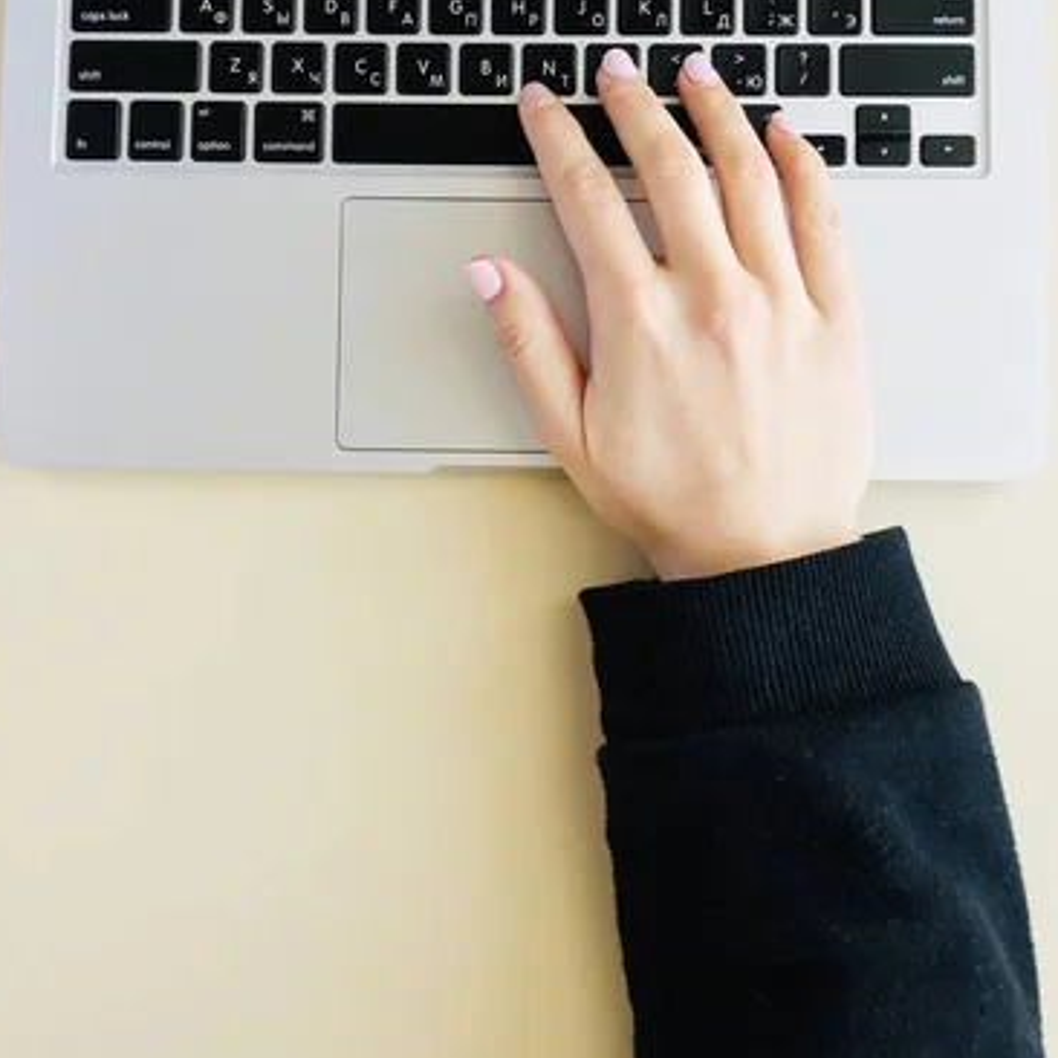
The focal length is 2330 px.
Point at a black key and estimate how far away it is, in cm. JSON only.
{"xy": [909, 70], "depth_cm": 70.7}
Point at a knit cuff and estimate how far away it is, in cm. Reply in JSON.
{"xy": [767, 643], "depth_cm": 67.2}
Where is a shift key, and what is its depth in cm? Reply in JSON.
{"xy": [134, 67], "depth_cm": 71.5}
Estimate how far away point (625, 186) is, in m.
0.711
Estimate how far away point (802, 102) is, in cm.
70.7
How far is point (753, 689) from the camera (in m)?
0.670
